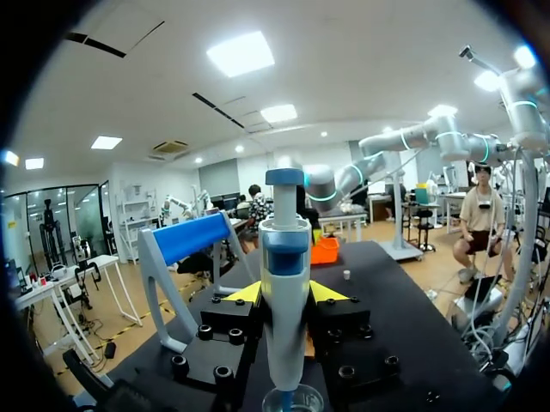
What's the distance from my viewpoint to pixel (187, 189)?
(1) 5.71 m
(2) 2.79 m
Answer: (1) 5.71 m
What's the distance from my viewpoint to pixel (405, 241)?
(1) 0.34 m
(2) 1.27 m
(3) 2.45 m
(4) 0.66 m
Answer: (3) 2.45 m
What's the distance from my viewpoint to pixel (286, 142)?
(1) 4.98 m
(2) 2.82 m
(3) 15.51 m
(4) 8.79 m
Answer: (1) 4.98 m
